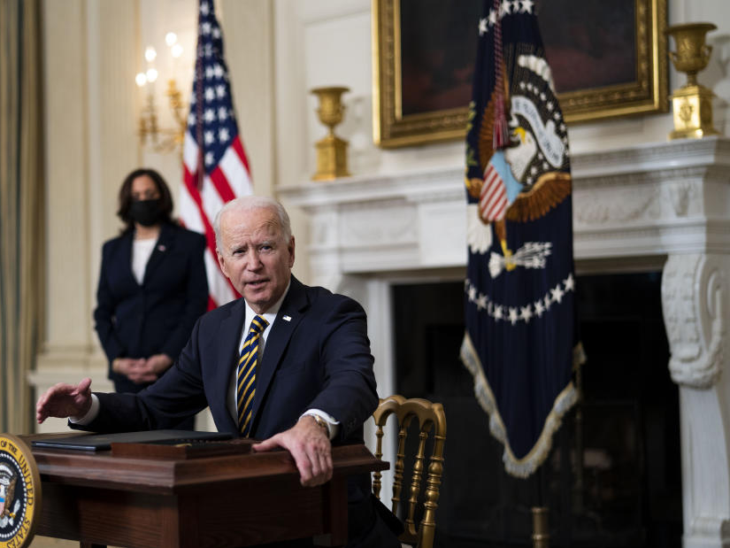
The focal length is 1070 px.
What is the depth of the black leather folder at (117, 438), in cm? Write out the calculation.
Opposite edges: (31, 444), (232, 437)
Real size ≈ 38.7 cm
Size in pixels = √((232 - 31)² + (444 - 437)²) = 201 px
Distance = focal length · real size / size in pixels = 1070 · 38.7 / 201 = 206.0 cm
